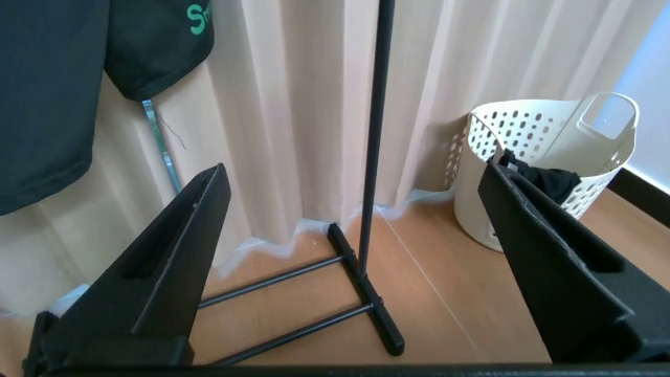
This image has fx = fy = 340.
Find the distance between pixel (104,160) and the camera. Along the camera's viewing axis, pixel (104,160) is 69.5cm out.
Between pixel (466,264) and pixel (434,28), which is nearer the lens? Of pixel (434,28) and pixel (466,264), the camera is closer to pixel (434,28).
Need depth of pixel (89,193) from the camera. Relative to the camera, pixel (89,193) sits at a depth of 69.8cm.
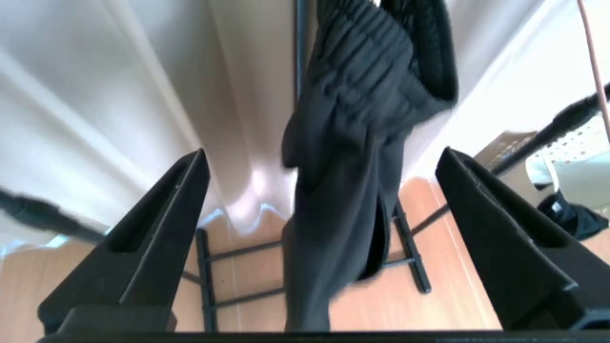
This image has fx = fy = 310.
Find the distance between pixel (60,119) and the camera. Along the camera's viewing axis, pixel (60,119) is 56.9cm out.
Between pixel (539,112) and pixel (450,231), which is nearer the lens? Of pixel (450,231) and pixel (539,112), the camera is closer to pixel (539,112).
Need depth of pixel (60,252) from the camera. Relative to the camera, pixel (60,252) sits at a depth of 116.9cm.
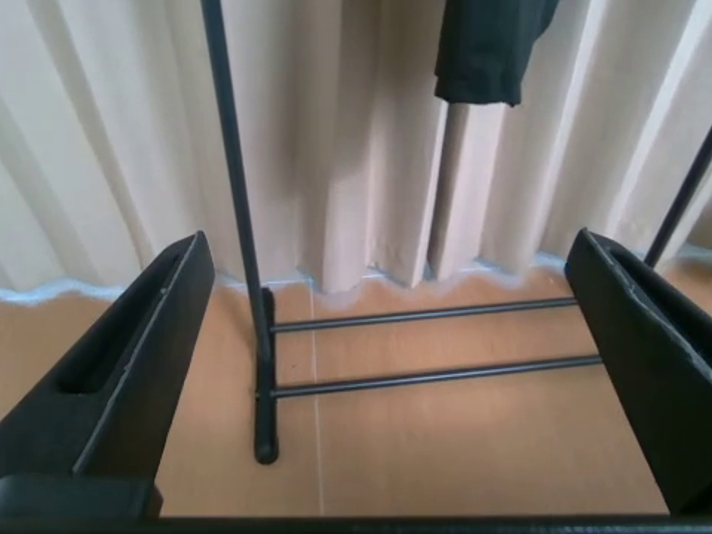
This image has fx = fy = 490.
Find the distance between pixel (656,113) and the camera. Along the camera's viewing axis, pixel (656,113) is 93.8cm out.
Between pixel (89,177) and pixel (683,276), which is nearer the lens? Of pixel (683,276) and pixel (89,177), the camera is closer to pixel (89,177).
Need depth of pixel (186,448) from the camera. Relative to the camera, pixel (186,448) sits at a depth of 84.3cm.
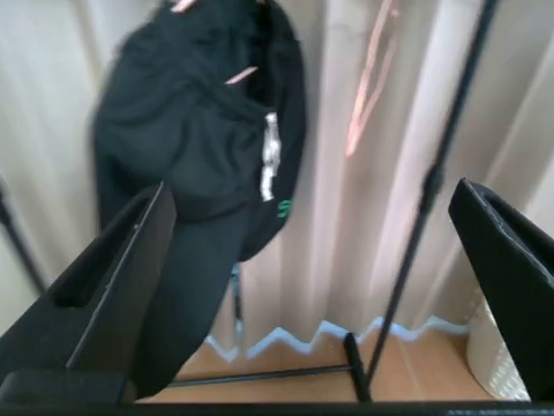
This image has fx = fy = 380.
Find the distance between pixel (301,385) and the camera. Along the camera's viewing axis, pixel (301,385) is 118.1cm out.
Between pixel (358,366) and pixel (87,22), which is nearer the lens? Of pixel (87,22) and pixel (358,366), the camera is closer to pixel (87,22).
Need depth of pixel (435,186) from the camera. Relative to the camera, pixel (435,186) sits at a depth of 66.2cm.
